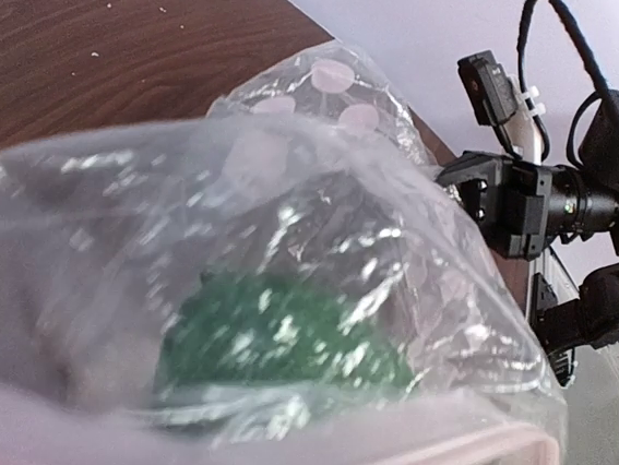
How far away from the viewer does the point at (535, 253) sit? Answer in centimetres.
22.3 cm

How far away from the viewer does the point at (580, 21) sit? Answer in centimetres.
35.0 cm

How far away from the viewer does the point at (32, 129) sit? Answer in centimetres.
20.0 cm

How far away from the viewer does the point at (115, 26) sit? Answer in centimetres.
28.0 cm

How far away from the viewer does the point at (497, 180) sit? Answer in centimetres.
23.2 cm

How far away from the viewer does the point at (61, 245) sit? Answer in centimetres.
12.8 cm

